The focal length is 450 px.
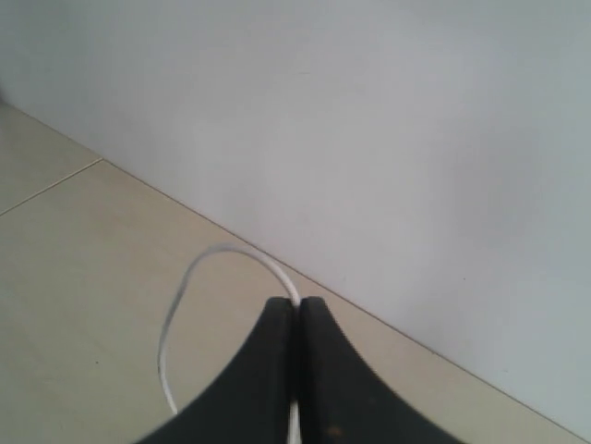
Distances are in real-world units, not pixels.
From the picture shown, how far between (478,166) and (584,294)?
17.2cm

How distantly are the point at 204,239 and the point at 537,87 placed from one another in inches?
23.57

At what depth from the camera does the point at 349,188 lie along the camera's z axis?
1.964ft

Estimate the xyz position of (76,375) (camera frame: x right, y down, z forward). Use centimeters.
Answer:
(-30.1, 23.6, 63.6)

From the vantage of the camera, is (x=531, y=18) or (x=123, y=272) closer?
(x=531, y=18)

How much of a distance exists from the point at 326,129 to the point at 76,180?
62.3 centimetres

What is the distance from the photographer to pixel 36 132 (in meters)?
1.08

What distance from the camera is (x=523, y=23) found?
1.241ft

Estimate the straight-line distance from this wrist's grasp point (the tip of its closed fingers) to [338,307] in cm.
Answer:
62.7

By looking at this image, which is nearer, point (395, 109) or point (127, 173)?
point (395, 109)

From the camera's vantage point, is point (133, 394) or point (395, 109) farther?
point (133, 394)

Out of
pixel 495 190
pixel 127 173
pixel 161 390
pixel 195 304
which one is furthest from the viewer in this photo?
pixel 127 173

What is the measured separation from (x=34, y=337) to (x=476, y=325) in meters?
0.63

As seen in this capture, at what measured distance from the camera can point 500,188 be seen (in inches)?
18.52

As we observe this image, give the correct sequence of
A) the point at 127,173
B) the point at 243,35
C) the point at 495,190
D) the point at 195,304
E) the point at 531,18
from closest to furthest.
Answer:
the point at 531,18 < the point at 495,190 < the point at 243,35 < the point at 195,304 < the point at 127,173

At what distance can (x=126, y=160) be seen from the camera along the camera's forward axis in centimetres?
95.2

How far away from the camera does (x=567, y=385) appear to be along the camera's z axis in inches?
21.85

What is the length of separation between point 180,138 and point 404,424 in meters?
0.76

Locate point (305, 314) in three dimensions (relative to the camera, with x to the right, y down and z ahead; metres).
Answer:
(0.003, 0.025, 0.105)

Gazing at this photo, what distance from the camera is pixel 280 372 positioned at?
82 mm

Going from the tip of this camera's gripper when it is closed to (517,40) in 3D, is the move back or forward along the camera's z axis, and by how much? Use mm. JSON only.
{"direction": "forward", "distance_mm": 267}

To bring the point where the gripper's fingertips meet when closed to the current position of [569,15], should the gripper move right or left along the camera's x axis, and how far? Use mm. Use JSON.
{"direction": "right", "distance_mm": 214}

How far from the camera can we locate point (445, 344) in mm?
651

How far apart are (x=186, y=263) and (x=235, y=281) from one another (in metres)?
0.10

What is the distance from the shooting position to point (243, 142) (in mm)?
684

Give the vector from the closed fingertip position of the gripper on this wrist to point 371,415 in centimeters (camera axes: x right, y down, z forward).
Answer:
(1.2, -0.1, -5.2)

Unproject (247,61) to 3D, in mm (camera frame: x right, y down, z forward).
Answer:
(-59, -184, 590)
